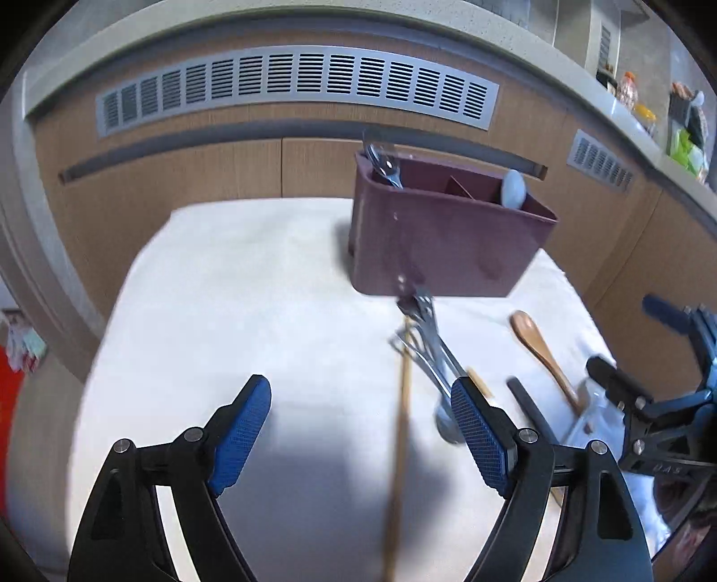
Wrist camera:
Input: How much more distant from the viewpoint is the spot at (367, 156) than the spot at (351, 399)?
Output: The gap is 30 millimetres.
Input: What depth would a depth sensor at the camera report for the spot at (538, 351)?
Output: That's 217 millimetres.
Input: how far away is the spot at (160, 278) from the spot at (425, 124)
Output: Roughly 376 millimetres in a straight line.
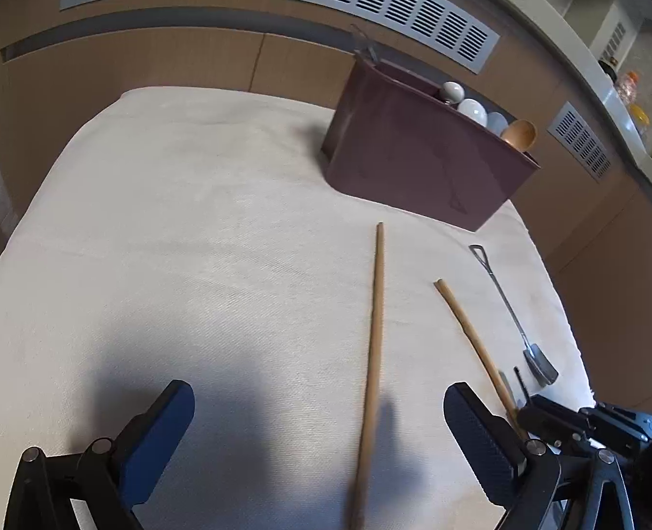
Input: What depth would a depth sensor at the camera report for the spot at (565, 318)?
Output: That's 258 millimetres.
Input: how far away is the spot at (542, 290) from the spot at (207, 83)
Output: Roughly 473 millimetres in a straight line.
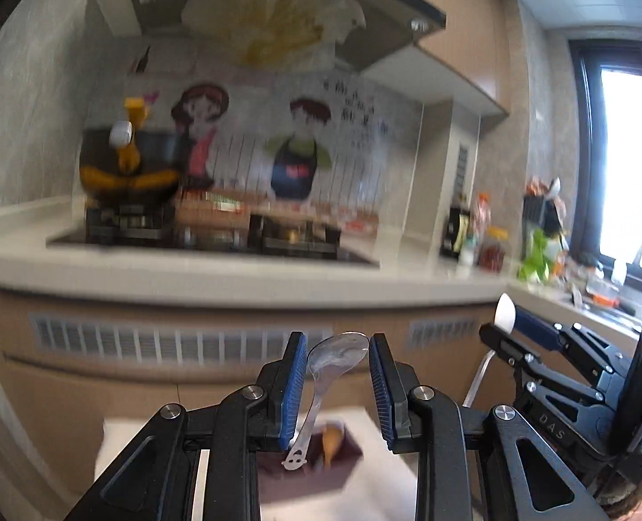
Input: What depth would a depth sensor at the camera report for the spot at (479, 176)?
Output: That's 1016 millimetres.
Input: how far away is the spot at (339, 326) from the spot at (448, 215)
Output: Roughly 783 millimetres in a straight line.
